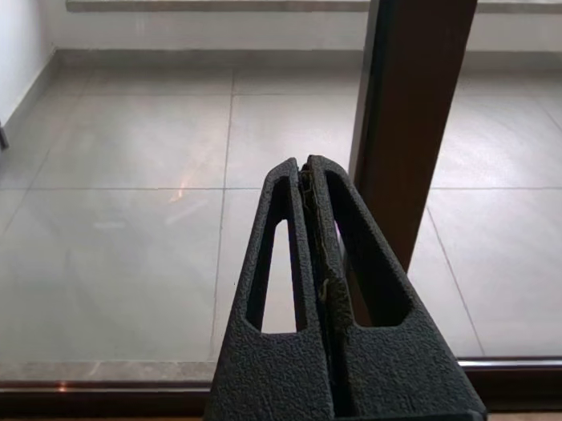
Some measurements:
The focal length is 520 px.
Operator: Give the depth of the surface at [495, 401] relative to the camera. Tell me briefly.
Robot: The surface at [495, 401] sits about 41.8 inches away.
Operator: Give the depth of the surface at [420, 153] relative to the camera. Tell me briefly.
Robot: The surface at [420, 153] sits about 24.4 inches away.
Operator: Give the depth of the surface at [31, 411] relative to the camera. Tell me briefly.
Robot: The surface at [31, 411] sits about 40.1 inches away.
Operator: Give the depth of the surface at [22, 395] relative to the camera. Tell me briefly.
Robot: The surface at [22, 395] sits about 40.0 inches away.
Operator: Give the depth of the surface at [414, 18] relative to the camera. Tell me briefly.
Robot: The surface at [414, 18] sits about 20.3 inches away.
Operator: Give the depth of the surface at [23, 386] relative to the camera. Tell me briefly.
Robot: The surface at [23, 386] sits about 40.9 inches away.
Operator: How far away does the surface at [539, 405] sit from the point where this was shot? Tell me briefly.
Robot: Close to 42.7 inches.
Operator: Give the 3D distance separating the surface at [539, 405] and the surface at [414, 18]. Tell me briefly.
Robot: Just about 35.6 inches.
